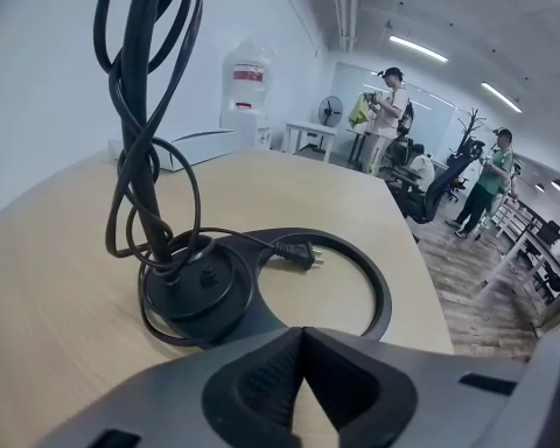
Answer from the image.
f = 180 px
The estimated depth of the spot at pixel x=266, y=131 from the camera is 1.27m.
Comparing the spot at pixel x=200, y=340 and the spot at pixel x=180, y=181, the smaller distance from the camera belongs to the spot at pixel x=200, y=340.
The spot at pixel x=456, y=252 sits 1.49m from the camera.
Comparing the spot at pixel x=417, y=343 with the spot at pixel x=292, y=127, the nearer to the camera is the spot at pixel x=417, y=343.
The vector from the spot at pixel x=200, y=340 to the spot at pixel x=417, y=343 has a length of 0.18m.
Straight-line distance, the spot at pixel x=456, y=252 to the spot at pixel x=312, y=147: 3.80m.
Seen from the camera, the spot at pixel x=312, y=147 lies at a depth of 4.24m.
